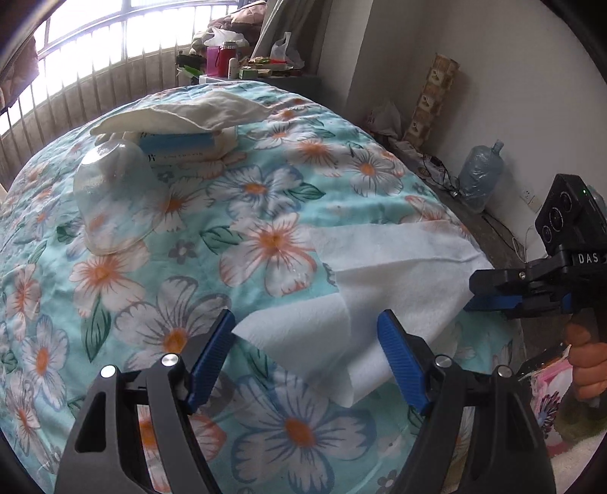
1. Judging by depth only, is the blue box @ [178, 146] nearer to the viewer than the white tissue @ [383, 292]?
nope
2. Can you tell me whether the cream cloth @ [182, 112] or the spot at [448, 205] is closer to the camera?
the cream cloth @ [182, 112]
3. What's the 3D distance the spot at [151, 322] to the blue box @ [178, 146]?
6.1 inches
4. Measure how far the cream cloth @ [182, 112] and the white tissue @ [383, 292] are from each other.
9.0 inches
5. Report the depth value at the floral bedspread @ [227, 235].
5.8 inches
6. Can you measure the floral bedspread @ [227, 235] to the spot at [380, 356]?
4.6 inches
